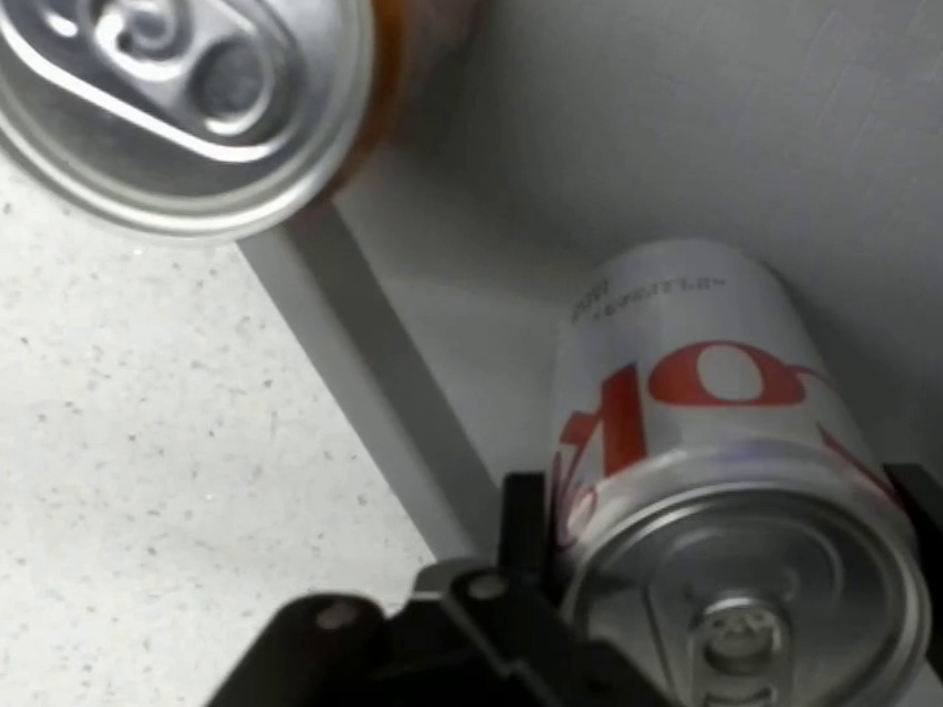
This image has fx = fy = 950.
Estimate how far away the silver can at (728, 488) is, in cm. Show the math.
True size ≈ 5.0 cm
Opposite edges: (554, 509), (879, 470)
Size in the image = √((879 - 554)² + (509 - 470)²) = 327 px
Distance = focal length · true size / size in the image = 950 · 5.0 / 327 = 14.5 cm
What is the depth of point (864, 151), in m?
0.214
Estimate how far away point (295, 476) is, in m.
0.268
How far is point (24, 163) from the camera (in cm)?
12.0
